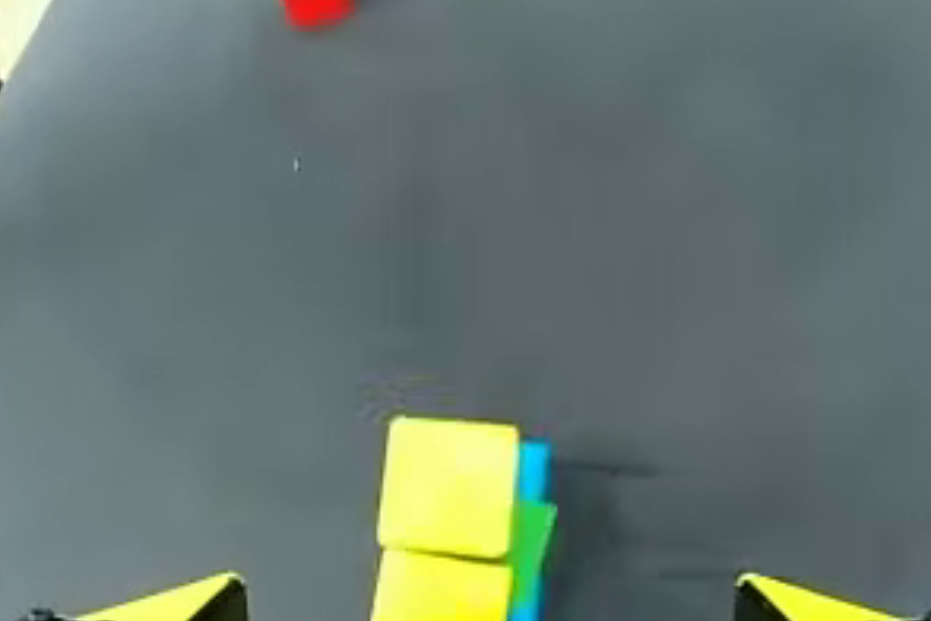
Any idea how wide the small yellow plastic cube near (448, 476) is?
Answer:
0.031 m
What's the depth of the small yellow plastic cube near (448, 476) in this frame?
Answer:
0.154 m
